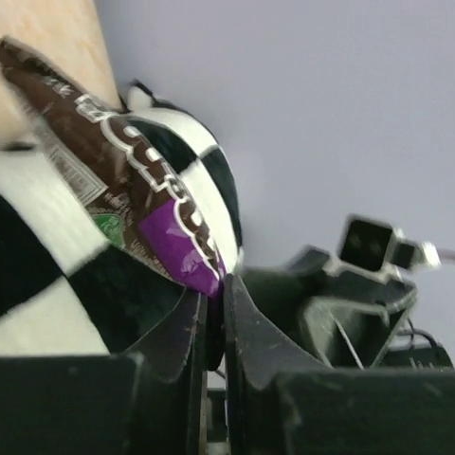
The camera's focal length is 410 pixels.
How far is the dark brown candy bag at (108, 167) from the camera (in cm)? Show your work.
True size ~ 2.8 cm
Endpoints: (75, 194), (145, 139)
Size in the image = sqrt((145 - 75)**2 + (194 - 139)**2) = 89 px
Depth = focal length * true size / size in the image = 410 * 2.8 / 89 = 12.9 cm
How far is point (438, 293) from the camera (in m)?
0.77
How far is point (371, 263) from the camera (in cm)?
33.7
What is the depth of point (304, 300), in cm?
29.5
